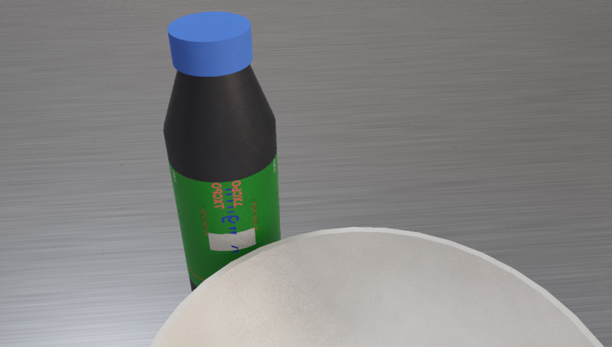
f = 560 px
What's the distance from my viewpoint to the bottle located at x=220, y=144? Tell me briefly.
20.9 centimeters, roughly.
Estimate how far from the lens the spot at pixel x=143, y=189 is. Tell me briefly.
Maybe 34.6 centimeters.
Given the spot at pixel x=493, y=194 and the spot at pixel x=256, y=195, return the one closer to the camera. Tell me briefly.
The nearer one is the spot at pixel x=256, y=195.
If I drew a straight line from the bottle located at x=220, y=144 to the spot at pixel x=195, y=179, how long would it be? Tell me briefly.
Looks like 2.0 centimeters.
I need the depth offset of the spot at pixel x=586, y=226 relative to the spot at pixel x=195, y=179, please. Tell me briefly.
Approximately 9.7 centimeters.
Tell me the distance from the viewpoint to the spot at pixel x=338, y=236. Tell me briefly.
Its depth is about 24.5 centimeters.
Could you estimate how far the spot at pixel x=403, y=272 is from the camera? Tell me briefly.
24.6 centimeters or so.
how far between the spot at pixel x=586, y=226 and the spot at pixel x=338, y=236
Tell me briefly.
Approximately 16.0 centimeters.
